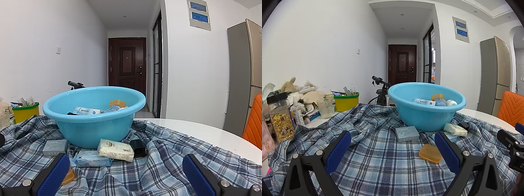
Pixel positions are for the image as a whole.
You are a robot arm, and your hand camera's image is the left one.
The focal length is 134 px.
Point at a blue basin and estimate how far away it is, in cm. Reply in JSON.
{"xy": [91, 131], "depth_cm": 29.5}
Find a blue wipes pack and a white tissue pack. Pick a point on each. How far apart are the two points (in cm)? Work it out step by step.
Blue wipes pack: at (91, 159), depth ≈ 26.2 cm
White tissue pack: at (116, 149), depth ≈ 27.4 cm
Gap in the image plane ≈ 5.6 cm
Depth gap = 27.4 - 26.2 = 1.2 cm
Total distance = √(gap in the image plane² + depth gap²) = √(5.6² + 1.2²) = 5.7 cm
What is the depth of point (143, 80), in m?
4.140
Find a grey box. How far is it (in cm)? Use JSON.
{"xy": [54, 147], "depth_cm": 30.0}
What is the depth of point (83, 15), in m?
1.704
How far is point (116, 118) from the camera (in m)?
0.273
